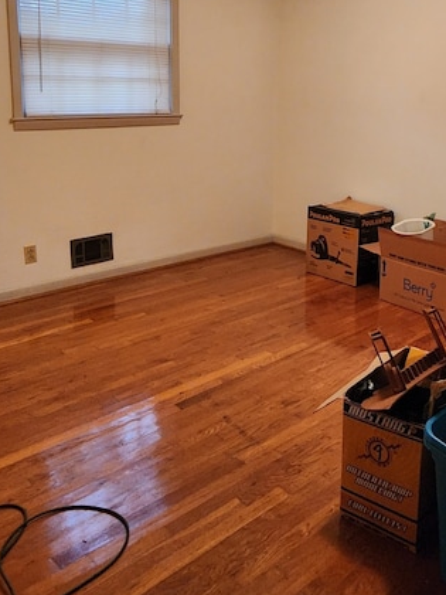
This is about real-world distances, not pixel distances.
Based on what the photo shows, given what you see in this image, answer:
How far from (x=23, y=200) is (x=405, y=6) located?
2.78 metres

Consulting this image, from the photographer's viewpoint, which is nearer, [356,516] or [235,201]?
[356,516]

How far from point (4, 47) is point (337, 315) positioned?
2493 mm

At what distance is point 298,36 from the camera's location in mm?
4278

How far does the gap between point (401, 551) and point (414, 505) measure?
0.15m

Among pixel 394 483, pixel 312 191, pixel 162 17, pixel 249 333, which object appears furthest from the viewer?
pixel 312 191

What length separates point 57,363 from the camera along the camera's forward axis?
3030mm

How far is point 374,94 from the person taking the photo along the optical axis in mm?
3839

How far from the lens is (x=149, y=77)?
391 cm

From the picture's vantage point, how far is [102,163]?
154 inches

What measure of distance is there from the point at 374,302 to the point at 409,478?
200 centimetres

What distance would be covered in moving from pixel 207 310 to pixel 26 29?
1987 mm

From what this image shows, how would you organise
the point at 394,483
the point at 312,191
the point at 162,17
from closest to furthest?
the point at 394,483
the point at 162,17
the point at 312,191

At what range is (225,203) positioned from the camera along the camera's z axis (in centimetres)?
462

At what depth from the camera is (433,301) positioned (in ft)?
10.9

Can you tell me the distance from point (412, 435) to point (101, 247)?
9.43ft

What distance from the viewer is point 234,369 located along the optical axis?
113 inches

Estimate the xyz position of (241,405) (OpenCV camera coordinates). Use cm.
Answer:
(9, 43, 256)

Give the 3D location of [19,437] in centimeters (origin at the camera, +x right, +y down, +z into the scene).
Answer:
(-75, 49, 248)

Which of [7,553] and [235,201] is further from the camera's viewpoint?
[235,201]

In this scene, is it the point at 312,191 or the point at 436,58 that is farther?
the point at 312,191

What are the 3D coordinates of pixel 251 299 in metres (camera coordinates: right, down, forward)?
(0.20, -0.01, 3.73)

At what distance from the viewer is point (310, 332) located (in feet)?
10.6
